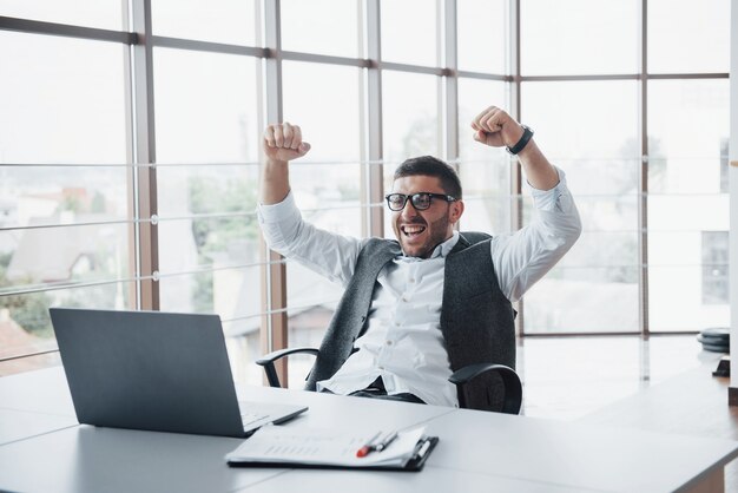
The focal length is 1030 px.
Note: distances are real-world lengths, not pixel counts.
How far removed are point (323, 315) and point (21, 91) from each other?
7.14ft

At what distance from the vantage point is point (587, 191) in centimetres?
714

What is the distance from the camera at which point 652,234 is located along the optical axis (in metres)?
7.08

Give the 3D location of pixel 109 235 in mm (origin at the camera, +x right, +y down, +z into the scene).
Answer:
(-1134, -49, 4500)

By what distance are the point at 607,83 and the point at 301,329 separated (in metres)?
2.98

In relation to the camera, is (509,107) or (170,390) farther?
(509,107)

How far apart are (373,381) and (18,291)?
181 cm

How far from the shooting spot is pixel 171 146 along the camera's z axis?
4.79 metres

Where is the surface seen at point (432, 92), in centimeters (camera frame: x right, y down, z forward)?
(40, -97, 651)

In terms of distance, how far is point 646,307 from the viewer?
23.1 feet

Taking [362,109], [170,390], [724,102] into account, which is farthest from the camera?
[724,102]

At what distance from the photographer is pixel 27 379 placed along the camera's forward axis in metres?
2.43

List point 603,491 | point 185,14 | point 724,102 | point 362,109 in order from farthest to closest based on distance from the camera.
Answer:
point 724,102
point 362,109
point 185,14
point 603,491

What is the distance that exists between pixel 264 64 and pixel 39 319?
1.72 m

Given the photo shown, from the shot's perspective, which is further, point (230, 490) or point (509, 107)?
point (509, 107)

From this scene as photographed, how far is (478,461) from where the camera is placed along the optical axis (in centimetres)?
165

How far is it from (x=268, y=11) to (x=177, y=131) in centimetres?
76

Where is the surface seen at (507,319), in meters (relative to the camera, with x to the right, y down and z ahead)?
(0.37, 0.20, 2.78)

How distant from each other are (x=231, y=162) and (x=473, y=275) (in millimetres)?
2522

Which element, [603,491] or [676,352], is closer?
[603,491]

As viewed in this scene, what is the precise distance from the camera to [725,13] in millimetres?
6988

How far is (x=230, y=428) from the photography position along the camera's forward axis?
6.07 feet

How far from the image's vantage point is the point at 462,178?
22.9 ft
